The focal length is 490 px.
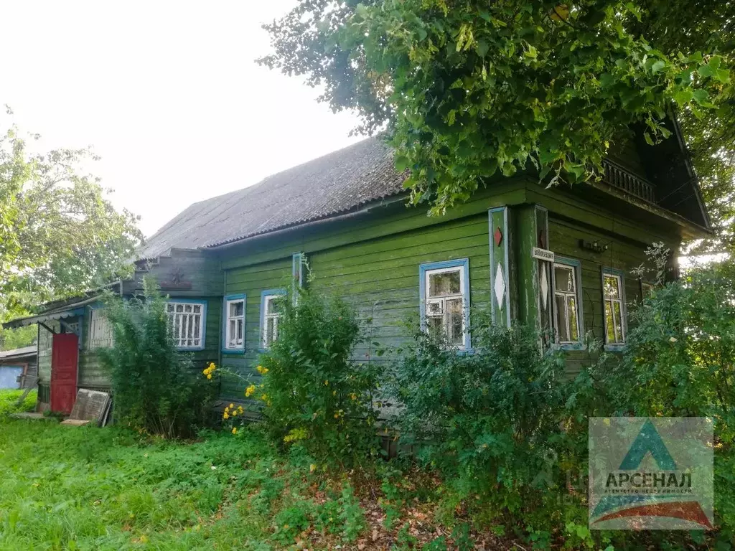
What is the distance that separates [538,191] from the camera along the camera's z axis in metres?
7.14

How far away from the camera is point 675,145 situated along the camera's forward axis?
1025 cm

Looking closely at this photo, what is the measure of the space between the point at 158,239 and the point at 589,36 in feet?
55.8

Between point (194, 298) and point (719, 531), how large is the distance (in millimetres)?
10482

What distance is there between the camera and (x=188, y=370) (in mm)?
9938

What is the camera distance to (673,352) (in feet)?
11.4

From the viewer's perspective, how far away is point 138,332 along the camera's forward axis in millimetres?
9172

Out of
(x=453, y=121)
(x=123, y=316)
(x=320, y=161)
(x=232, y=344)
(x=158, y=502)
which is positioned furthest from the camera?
(x=320, y=161)

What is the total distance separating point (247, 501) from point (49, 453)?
4.57 m

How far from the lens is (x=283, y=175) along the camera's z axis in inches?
669

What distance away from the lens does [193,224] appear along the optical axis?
55.5 ft

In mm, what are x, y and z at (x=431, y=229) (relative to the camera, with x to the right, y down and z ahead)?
(1037, -735, 7980)

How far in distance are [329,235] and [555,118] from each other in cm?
589

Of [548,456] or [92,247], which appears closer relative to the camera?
[548,456]

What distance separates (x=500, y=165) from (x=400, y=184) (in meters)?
3.51

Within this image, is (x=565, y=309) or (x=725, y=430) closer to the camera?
(x=725, y=430)

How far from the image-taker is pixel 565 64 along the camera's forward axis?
4219 millimetres

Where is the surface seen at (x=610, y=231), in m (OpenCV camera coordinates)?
(4.46, -0.81, 9.07)

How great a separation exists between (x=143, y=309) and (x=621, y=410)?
852 cm

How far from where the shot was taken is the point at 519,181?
6895mm

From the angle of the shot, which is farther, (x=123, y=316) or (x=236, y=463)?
(x=123, y=316)

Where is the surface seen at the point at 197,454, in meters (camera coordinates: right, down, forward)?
(-2.54, 2.67, 7.38)

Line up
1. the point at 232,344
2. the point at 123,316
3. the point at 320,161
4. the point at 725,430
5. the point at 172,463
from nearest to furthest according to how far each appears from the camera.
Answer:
the point at 725,430
the point at 172,463
the point at 123,316
the point at 232,344
the point at 320,161
